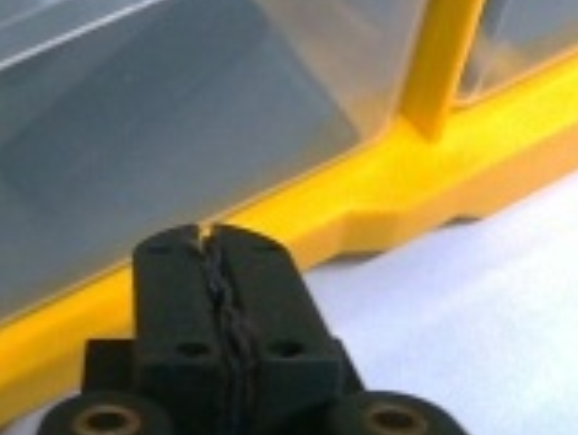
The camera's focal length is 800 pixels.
Query: Is the distance from the camera to pixel column 395, row 329 greater than the distance to pixel column 127, row 156? Yes or no?
Result: yes
Query: Is the distance from the camera to pixel column 127, row 429 greater than the distance to pixel column 377, row 215? Yes or no?
Result: no
Query: Is the distance from the camera to pixel column 491, row 90 greater than the distance to pixel column 274, row 71? Yes or no?
Result: yes
